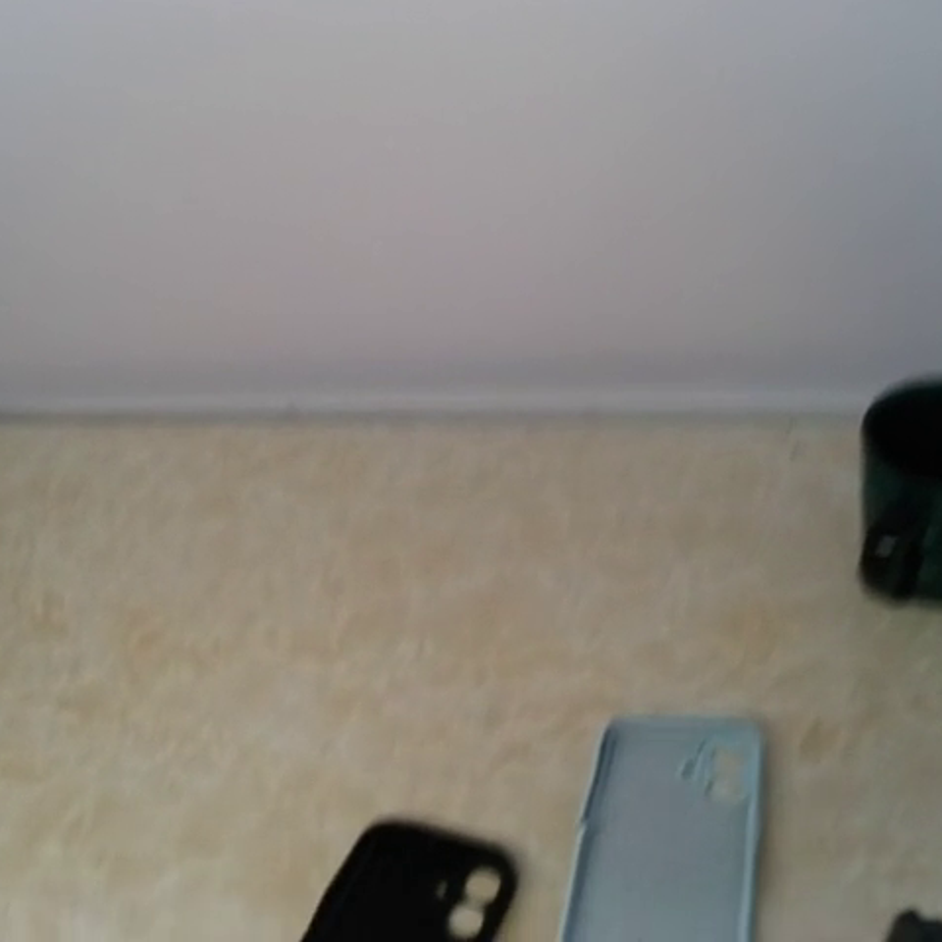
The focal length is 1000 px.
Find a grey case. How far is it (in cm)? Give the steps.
Position in the image: (672, 813)
Edges: (579, 830), (760, 830)
Span in the image = 760 - 579 = 181 px
Actual span ~ 7.8 cm
Depth = focal length * actual span / span in the image = 1000 * 7.8 / 181 = 43.1 cm
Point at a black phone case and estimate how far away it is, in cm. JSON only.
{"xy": [401, 884], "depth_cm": 42.3}
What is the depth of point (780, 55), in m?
0.503
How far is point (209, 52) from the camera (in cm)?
60.9
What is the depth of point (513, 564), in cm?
57.1
